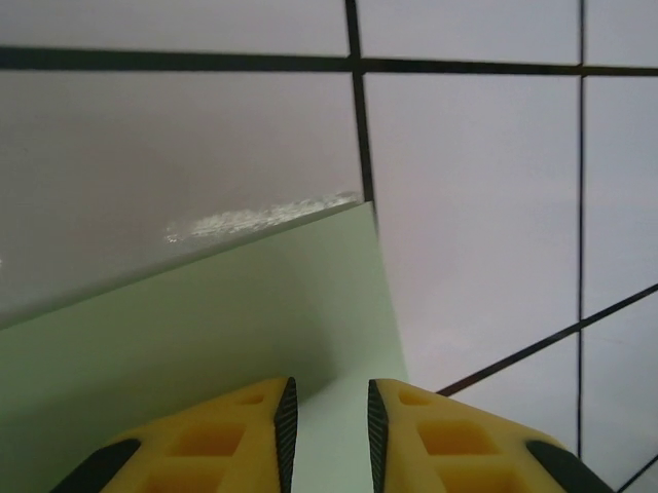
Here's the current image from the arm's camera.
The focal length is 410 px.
[request] Of pixel (x=209, y=53) and pixel (x=590, y=232), which is a longer way from the camera?
[reply] pixel (x=590, y=232)
[request] Of pixel (x=27, y=254) and pixel (x=379, y=254), which is a longer way from the camera?
[reply] pixel (x=379, y=254)
[request] Of pixel (x=313, y=330) and pixel (x=498, y=40), which is a longer way from the camera?
[reply] pixel (x=498, y=40)
[request] How far away does pixel (x=308, y=466) sit from the point where this was shot? (Unit: centimeters)
[reply] 10.8 centimeters
[request] Can you estimate how far pixel (x=313, y=330) is from pixel (x=590, y=232)? (Unit: centimeters)
[reply] 12.8 centimeters
[request] Estimate the true distance between pixel (x=308, y=466) and pixel (x=498, y=40). (Unit: centimeters)
[reply] 13.7 centimeters
